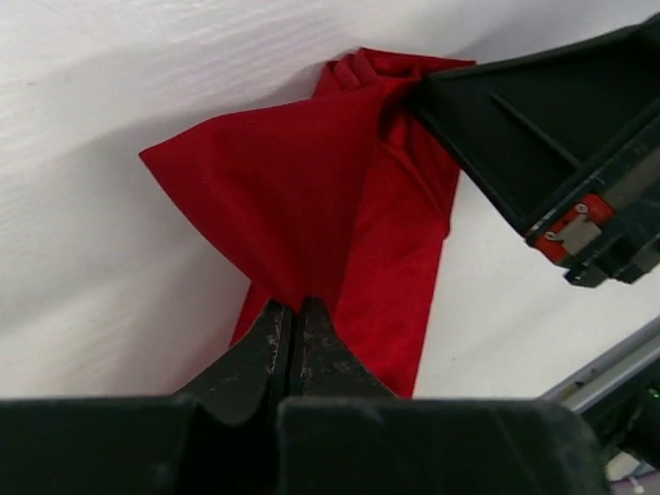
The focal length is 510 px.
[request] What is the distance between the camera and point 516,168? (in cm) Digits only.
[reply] 15.8
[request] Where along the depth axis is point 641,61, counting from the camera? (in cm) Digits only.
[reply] 14.2
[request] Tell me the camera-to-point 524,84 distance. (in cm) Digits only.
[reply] 16.2
